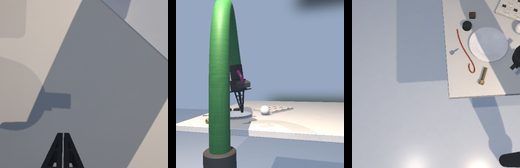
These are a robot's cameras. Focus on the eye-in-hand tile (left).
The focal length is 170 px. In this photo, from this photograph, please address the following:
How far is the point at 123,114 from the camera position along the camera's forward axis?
0.190m

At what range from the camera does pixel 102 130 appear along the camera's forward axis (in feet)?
0.636

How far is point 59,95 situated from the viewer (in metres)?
0.186

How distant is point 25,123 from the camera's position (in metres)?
0.193

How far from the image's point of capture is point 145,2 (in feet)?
2.902

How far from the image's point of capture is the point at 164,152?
0.650 feet

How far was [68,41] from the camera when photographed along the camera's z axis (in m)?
0.175

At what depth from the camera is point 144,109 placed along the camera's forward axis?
0.188m

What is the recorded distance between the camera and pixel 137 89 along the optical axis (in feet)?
0.604
